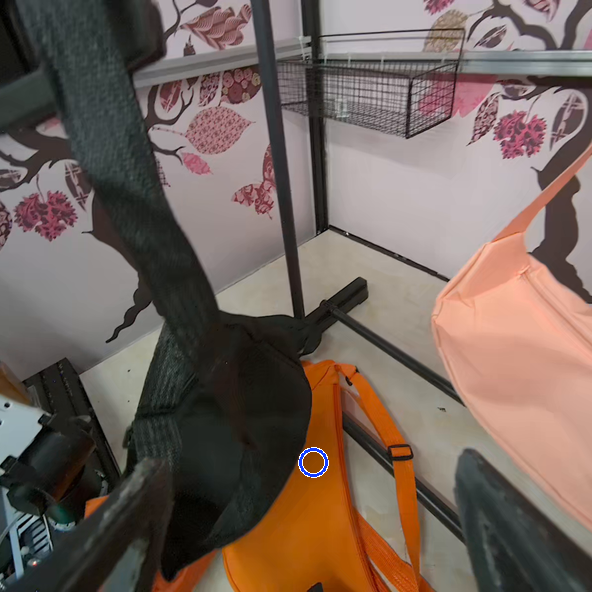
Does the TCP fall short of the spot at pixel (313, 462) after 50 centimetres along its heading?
No
